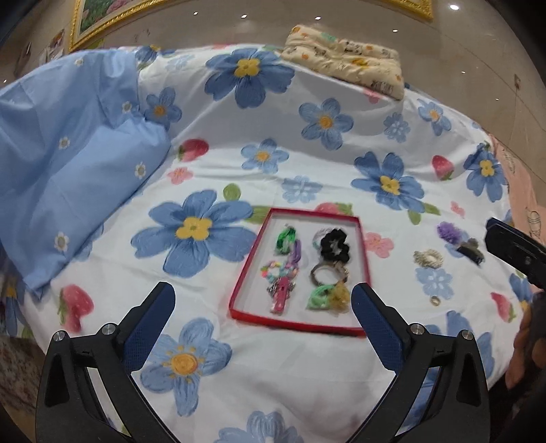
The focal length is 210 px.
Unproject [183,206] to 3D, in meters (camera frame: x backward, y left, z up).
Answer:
(-0.505, 0.200, 0.046)

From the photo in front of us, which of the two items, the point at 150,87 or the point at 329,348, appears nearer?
the point at 329,348

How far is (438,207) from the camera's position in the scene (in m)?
0.524

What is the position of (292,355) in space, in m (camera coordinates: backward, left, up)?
(-0.212, -0.034, -0.154)

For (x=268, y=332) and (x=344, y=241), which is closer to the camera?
(x=268, y=332)

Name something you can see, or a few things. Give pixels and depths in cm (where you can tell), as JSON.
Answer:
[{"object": "black scrunchie", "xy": [334, 246], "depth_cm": 39.2}, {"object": "pearl bracelet", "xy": [428, 257]}, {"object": "pink clip", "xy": [280, 300], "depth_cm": 30.5}, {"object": "gold ring", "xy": [434, 300]}, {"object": "watch", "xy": [325, 272], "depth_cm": 36.0}, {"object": "light blue pillow", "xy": [68, 170]}]

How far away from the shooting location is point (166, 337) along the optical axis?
0.788ft

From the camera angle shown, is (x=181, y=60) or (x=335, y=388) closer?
(x=335, y=388)

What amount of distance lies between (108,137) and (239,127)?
0.435 meters

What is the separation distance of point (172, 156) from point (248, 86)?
347mm

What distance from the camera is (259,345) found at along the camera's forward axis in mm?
222

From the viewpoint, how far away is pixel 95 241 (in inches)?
14.91

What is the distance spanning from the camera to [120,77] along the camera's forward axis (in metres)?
0.486

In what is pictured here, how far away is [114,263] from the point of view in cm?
34.2

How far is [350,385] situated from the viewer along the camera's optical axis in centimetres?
17.6

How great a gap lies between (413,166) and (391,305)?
57.1cm

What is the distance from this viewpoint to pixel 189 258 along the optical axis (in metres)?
0.383

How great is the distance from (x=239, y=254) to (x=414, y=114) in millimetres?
752
